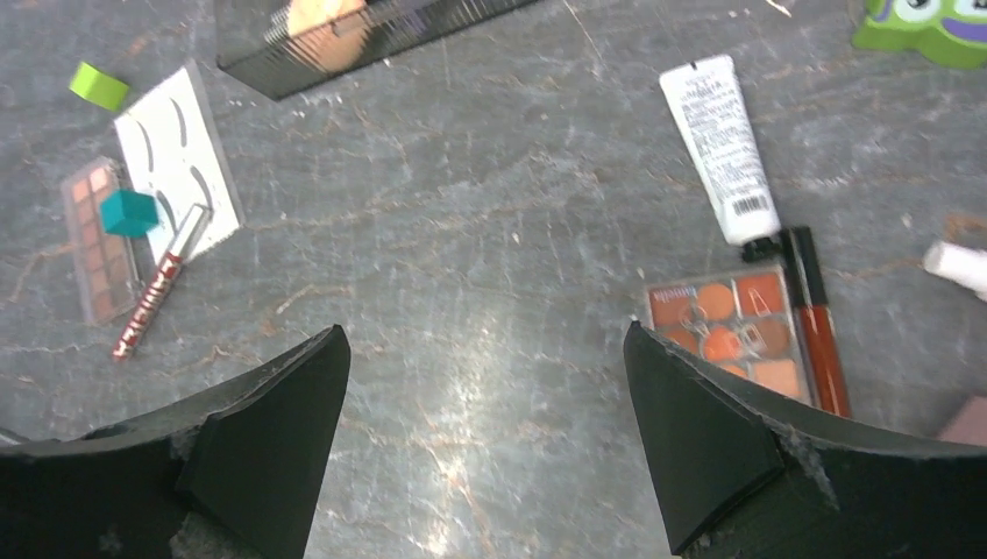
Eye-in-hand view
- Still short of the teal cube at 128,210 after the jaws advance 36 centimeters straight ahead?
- Nope.
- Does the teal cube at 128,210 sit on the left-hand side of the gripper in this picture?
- Yep.
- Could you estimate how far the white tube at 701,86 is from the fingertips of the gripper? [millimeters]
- 203 millimeters.
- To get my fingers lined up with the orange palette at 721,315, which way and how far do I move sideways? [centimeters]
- Right: 11.6 centimeters.
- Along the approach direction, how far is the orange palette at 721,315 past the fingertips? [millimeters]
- 63 millimeters.
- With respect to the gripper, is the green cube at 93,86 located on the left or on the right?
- Left.
